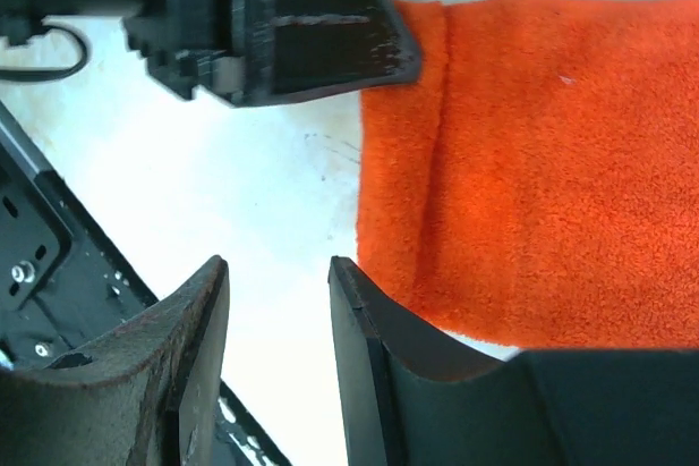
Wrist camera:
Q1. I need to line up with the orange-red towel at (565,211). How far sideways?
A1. Centering the tool tip on the orange-red towel at (565,211) calls for a sideways translation of 10.2cm to the right.

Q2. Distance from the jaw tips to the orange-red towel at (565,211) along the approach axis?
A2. The along-axis distance from the fingertips to the orange-red towel at (565,211) works out to 2.9cm.

